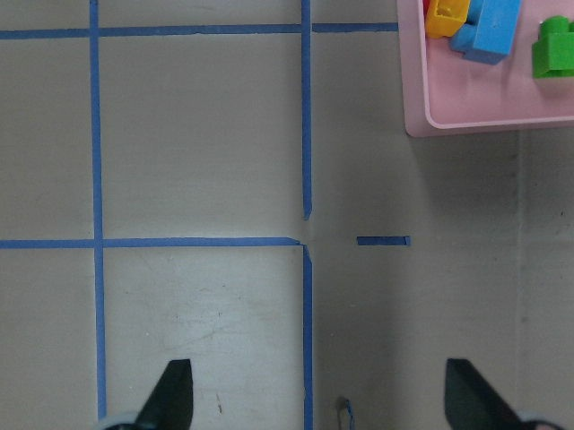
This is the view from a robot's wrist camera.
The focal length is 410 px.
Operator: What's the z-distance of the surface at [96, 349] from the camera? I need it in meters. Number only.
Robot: 0.482
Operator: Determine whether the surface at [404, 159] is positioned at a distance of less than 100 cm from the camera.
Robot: yes
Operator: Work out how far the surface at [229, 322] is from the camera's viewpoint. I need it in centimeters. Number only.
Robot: 47.8
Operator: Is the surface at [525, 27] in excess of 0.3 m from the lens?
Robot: yes
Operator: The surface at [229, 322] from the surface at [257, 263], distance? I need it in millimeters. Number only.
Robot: 76
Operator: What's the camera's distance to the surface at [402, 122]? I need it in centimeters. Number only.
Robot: 46.6
